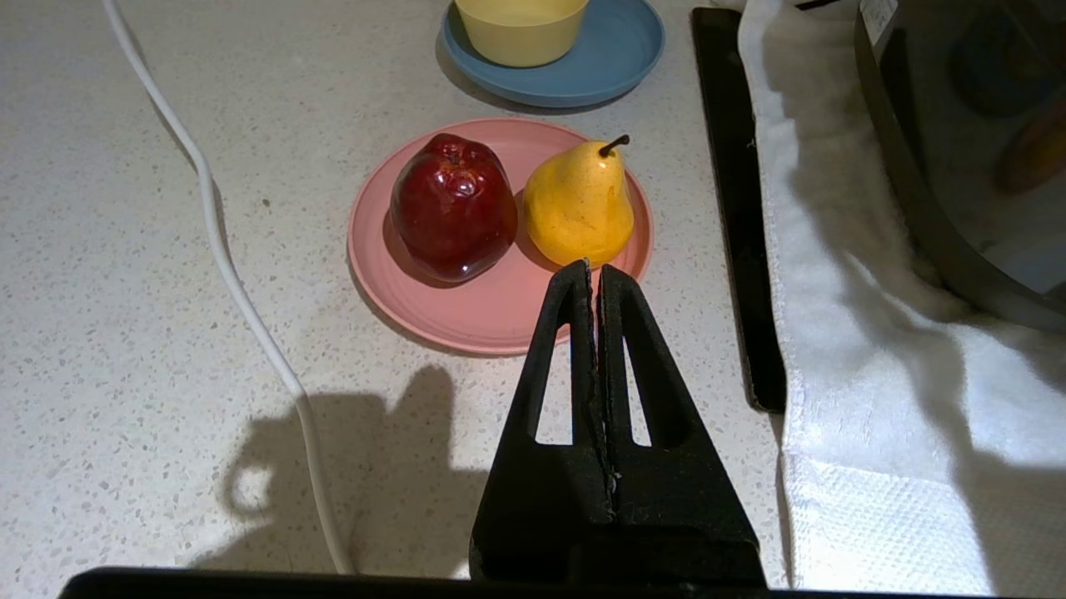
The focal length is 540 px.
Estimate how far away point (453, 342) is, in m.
0.312
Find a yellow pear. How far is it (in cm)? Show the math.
Pixel: (580, 203)
Opposite edges: (525, 208), (629, 199)
Size in pixels = √((629 - 525)² + (208 - 199)²) = 104 px
Real size ≈ 6.3 cm
Depth = focal length · real size / size in pixels = 540 · 6.3 / 104 = 32.7 cm
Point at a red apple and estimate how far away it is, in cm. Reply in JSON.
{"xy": [455, 203], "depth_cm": 28.7}
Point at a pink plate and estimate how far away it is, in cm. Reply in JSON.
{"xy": [491, 307], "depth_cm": 33.7}
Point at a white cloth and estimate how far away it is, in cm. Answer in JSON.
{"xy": [841, 274], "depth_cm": 37.2}
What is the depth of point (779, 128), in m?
0.449
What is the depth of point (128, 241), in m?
0.353
